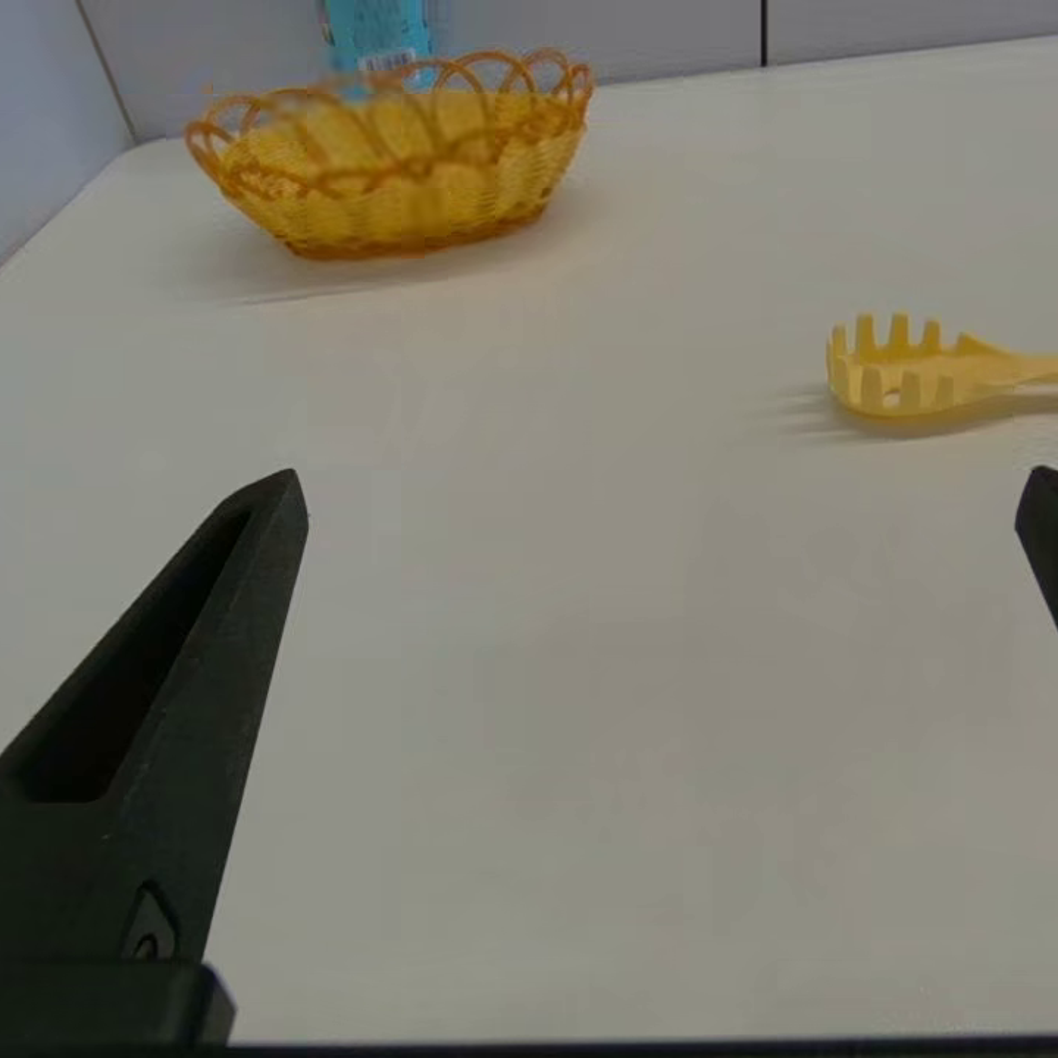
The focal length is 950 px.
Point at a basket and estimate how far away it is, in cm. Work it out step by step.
Location: (376, 171)
Endpoints: (222, 193), (583, 127)
Span in pixels = sqrt((583 - 222)^2 + (193 - 127)^2) = 367 px
Actual span: about 15.9 cm
Depth = focal length * actual span / span in pixels = 950 * 15.9 / 367 = 41.2 cm
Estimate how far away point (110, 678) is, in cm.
8.4
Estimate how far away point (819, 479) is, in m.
0.28
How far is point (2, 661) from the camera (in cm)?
25.7
